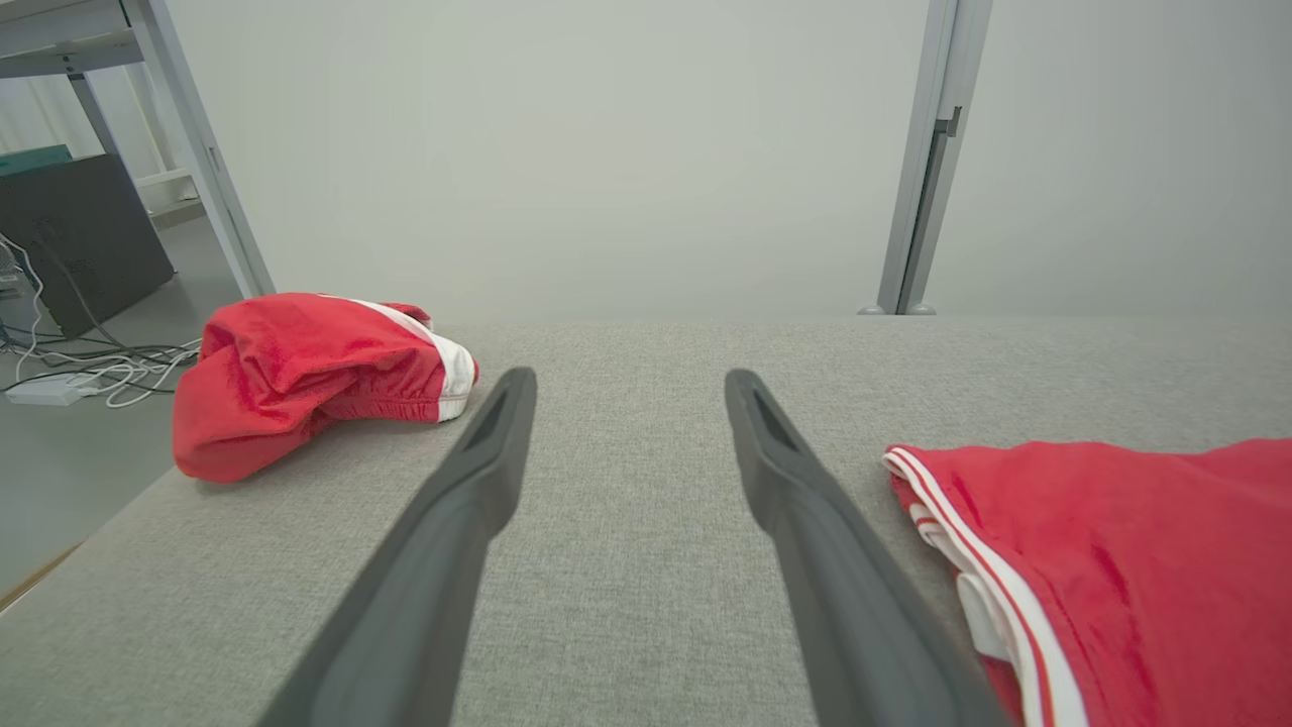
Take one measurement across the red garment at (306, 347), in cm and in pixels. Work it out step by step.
Actual span ≈ 8.4 cm
Edges: (291, 293), (329, 426)
Span in the image = √((329 − 291)² + (426 − 293)²) = 138 px
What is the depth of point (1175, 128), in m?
0.554
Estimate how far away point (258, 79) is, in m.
0.643
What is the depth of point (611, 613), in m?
0.197
